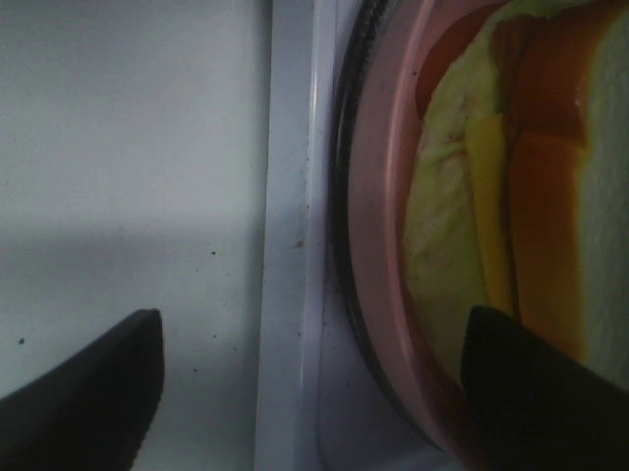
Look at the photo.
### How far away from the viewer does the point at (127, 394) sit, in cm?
About 9.7 centimetres from the camera.

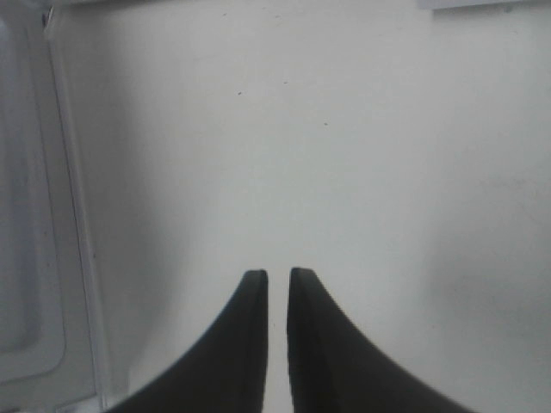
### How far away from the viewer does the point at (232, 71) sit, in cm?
About 30.6 centimetres from the camera.

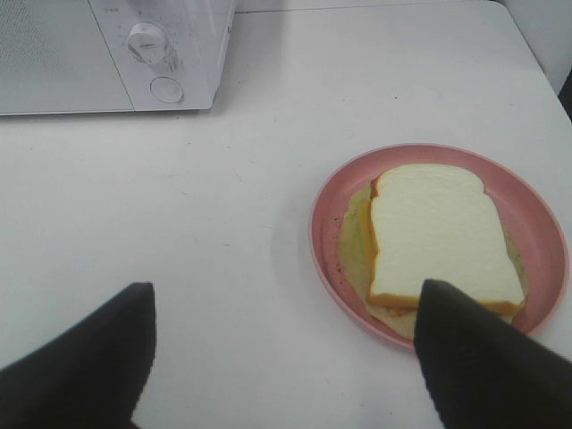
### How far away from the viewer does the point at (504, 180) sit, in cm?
About 41.1 centimetres from the camera.

